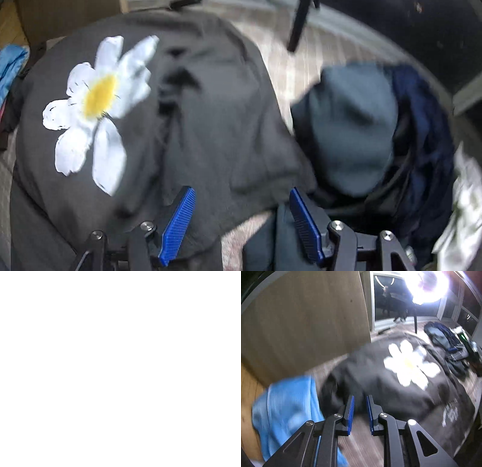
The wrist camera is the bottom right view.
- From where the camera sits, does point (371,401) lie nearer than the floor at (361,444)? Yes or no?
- yes
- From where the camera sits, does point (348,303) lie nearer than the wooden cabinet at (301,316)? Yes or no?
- no
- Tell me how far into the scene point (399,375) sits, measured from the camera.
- 31.2 cm
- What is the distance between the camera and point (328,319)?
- 25.2 cm
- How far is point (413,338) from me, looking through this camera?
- 41.1 cm
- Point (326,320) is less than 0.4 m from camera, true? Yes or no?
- yes
